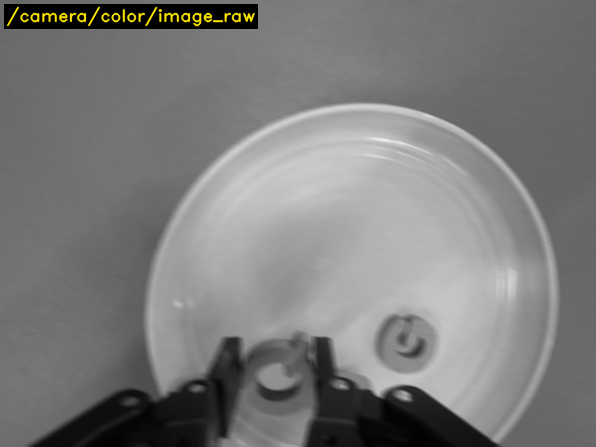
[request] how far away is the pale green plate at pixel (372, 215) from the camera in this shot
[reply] ~18.8 centimetres
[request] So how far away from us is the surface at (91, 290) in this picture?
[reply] ~18.2 centimetres
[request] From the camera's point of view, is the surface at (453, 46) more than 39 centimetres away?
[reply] No
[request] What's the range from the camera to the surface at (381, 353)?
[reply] ~19.1 centimetres
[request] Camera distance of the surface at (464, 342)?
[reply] ~20.0 centimetres
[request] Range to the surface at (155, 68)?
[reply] ~17.4 centimetres
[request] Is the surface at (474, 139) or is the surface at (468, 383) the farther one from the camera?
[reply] The surface at (468, 383)
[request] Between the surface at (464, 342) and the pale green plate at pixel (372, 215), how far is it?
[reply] ~9.0 centimetres
